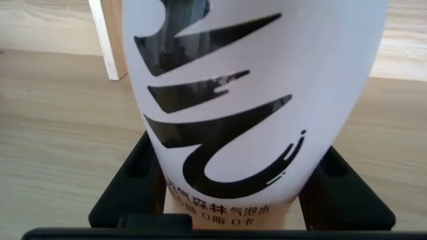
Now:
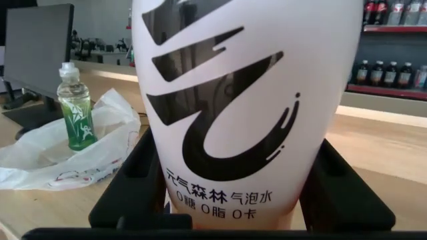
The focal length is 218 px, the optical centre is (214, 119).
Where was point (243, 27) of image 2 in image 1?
moved
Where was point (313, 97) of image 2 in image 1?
moved
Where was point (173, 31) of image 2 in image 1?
moved
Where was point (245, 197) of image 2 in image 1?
moved
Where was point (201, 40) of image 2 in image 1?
moved
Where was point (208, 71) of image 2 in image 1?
moved
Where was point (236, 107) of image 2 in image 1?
moved
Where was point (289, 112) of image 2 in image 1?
moved
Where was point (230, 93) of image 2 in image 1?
moved
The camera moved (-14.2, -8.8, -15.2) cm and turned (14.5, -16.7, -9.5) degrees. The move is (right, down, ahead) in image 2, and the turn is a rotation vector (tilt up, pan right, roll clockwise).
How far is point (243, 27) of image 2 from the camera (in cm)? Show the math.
Match in image 1: it moved, so can't triangulate
Estimated depth: about 4.9 cm
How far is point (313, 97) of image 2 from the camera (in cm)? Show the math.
Match in image 1: it moved, so can't triangulate
Estimated depth: about 5.9 cm
